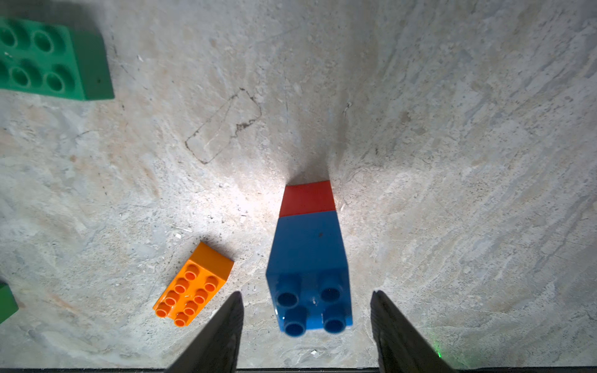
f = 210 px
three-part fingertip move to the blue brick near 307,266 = Right by 0.0in, up by 1.0in, back by 0.2in
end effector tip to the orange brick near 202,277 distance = 3.9in
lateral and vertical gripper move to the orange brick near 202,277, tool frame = Left by 3.0in, down by 1.6in
